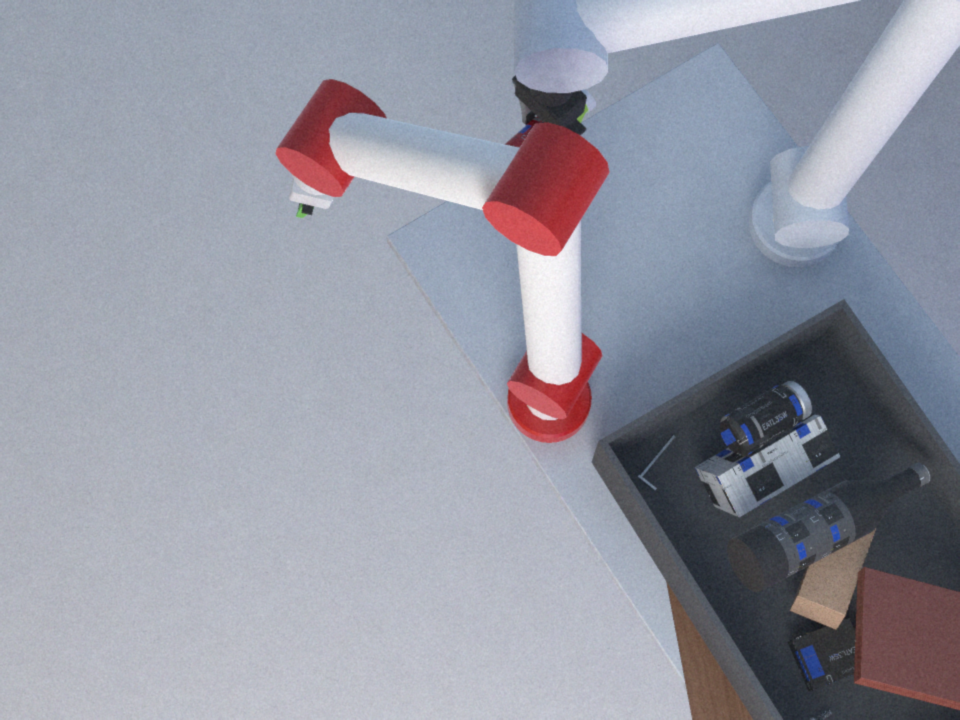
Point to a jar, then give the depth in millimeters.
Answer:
[765, 418], 2016 millimeters

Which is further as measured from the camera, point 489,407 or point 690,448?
point 489,407

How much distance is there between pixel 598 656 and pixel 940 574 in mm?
927

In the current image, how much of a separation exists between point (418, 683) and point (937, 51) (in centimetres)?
164.5

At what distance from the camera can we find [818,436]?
2.05 meters

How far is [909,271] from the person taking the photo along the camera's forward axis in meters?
3.12

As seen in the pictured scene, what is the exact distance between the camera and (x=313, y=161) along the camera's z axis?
1.67 meters

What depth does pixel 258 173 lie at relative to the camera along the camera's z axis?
10.429 feet

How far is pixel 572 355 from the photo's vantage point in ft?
6.20

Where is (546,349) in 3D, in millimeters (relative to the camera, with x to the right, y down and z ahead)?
(81, -13, 1844)

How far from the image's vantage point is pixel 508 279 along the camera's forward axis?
2225mm

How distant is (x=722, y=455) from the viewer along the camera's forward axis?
2100 mm

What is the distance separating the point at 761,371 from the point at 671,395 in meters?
0.14

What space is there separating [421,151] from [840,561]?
33.44 inches

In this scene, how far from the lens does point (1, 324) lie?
307.4 centimetres

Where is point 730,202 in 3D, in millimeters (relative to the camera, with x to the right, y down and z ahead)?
(374, -235, 2265)

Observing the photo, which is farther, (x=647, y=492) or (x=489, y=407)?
(x=489, y=407)

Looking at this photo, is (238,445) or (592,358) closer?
(592,358)
